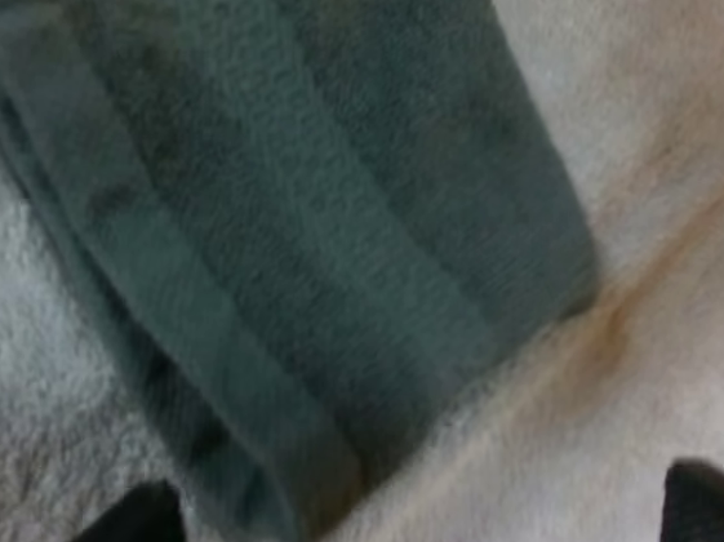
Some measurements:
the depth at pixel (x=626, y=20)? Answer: About 30.6 centimetres.
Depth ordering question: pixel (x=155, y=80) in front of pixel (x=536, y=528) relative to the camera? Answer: Yep
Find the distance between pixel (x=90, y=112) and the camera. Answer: Maybe 17.0 centimetres.
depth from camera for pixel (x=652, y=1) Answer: Roughly 32.0 centimetres.
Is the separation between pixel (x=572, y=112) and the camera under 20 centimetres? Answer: Nope
